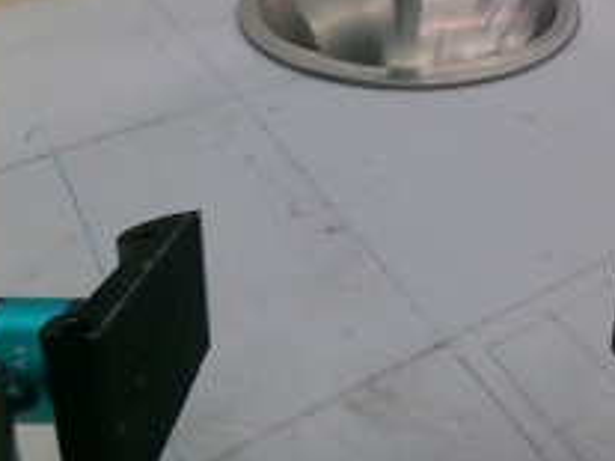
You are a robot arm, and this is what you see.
The distance of the surface at (167, 414) from the surface at (607, 132) is about eighteen centimetres.
The distance of the surface at (117, 212) from the surface at (292, 456) is about nine centimetres.
The distance of the surface at (565, 31) from the surface at (126, 281) is about twenty-three centimetres.
Relative to the camera, the surface at (81, 242) sits at a depth of eighteen centimetres.
The photo places the surface at (167, 414) at a depth of nine centimetres.
The scene depth at the surface at (565, 31) is twenty-five centimetres.
Judging by eye, the surface at (292, 456) is thirteen centimetres from the camera.
The scene depth at the surface at (607, 132) is twenty-one centimetres.
